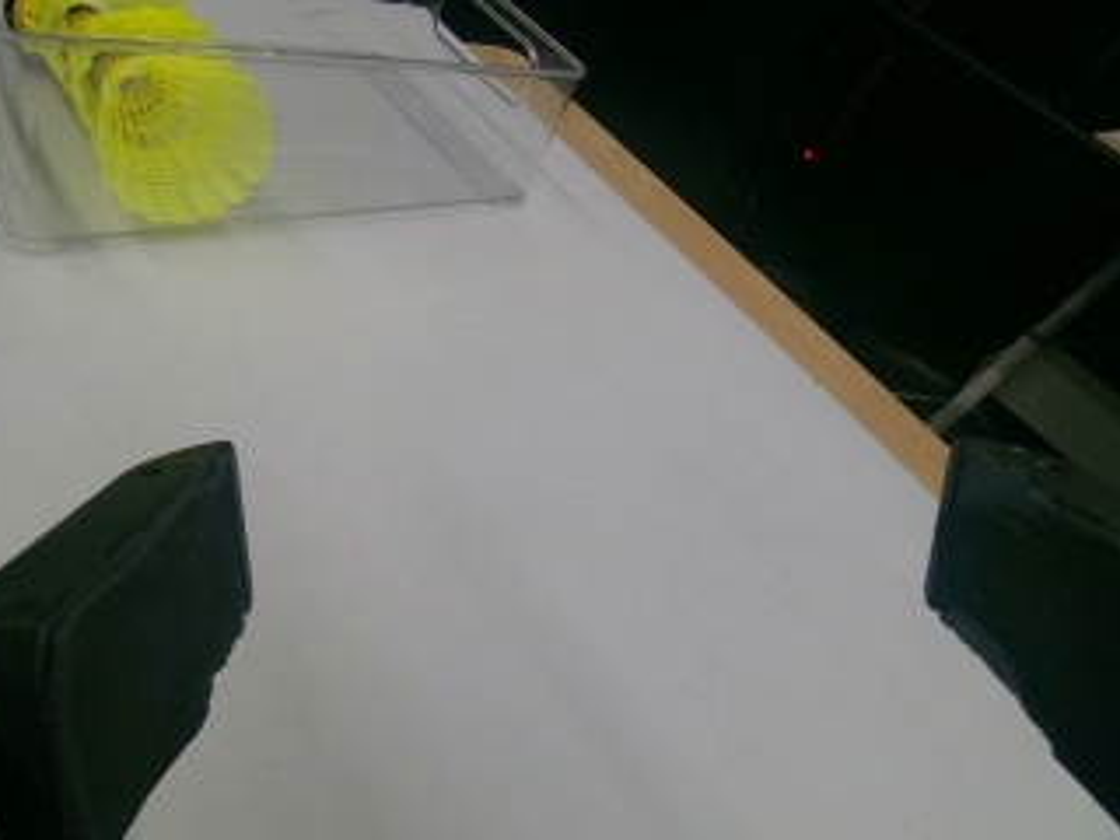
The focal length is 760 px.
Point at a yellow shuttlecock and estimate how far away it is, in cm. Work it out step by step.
Location: (173, 110)
Edge pixels: (85, 128), (210, 57)
Span in pixels = √((210 - 85)² + (128 - 57)²) = 144 px
True span ≈ 4.6 cm
Distance from the camera = focal length × true span / span in pixels = 760 × 4.6 / 144 = 24.3 cm
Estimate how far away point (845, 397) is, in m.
0.42
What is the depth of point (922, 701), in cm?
28.5
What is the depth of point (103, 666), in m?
0.06
